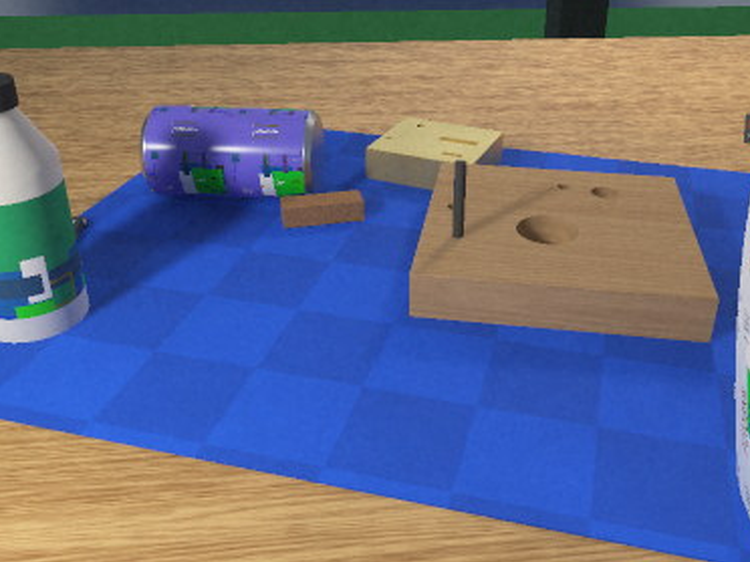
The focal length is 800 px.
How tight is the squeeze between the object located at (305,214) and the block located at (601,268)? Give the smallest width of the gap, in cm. 4.9cm
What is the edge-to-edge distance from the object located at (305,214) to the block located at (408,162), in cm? 5.4cm
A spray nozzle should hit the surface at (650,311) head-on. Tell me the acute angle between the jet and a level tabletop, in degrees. 0°
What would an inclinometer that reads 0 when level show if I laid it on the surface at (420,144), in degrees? 0°
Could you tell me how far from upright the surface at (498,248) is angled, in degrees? 90°
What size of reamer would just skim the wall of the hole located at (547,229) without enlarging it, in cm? 3.9cm
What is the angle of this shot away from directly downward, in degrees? 59°
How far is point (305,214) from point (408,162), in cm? 10.2cm
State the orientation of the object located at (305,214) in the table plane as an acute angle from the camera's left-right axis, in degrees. 12°
